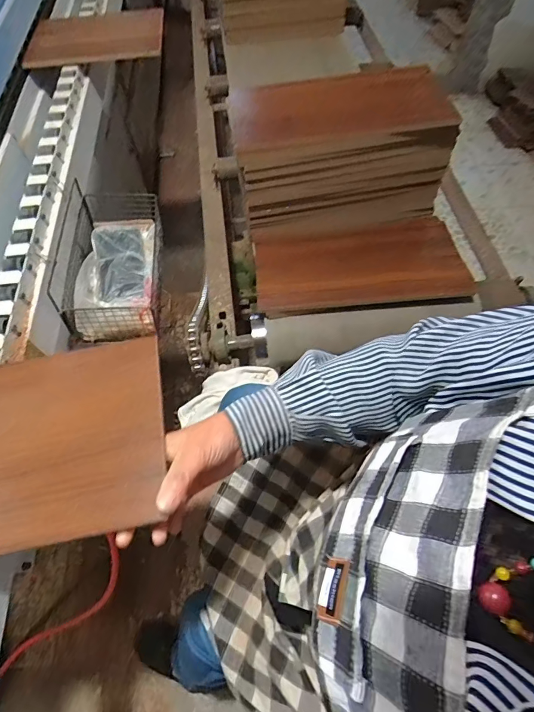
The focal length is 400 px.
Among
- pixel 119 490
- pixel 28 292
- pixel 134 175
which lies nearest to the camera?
pixel 119 490

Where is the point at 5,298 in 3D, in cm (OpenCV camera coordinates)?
(-32.6, -7.1, 50.4)

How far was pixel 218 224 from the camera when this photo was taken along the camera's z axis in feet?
3.392

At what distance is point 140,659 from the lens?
104.6 cm

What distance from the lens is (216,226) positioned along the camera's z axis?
1030 millimetres

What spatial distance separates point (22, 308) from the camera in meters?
0.521

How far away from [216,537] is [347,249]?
57.3 centimetres

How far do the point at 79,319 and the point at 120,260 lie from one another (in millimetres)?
151

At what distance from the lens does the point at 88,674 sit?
1010mm

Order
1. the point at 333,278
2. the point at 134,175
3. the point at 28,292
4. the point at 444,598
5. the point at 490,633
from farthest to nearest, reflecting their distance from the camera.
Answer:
the point at 134,175 → the point at 333,278 → the point at 28,292 → the point at 444,598 → the point at 490,633

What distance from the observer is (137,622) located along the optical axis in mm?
1116

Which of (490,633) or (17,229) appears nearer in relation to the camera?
(490,633)

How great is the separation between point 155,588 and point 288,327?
92.6cm

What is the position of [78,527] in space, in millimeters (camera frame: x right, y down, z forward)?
(-162, 148, 348)

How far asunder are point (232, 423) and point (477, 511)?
0.773ft

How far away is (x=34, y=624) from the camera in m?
1.096

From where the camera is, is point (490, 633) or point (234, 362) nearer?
point (490, 633)

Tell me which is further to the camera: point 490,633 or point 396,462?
point 396,462

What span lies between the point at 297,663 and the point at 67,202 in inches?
29.88

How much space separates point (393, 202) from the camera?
86.0cm

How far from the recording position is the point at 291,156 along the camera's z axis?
2.364 feet

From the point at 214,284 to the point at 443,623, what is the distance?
2.620 feet

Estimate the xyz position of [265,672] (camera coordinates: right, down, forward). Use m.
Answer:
(-0.002, 0.411, 0.526)
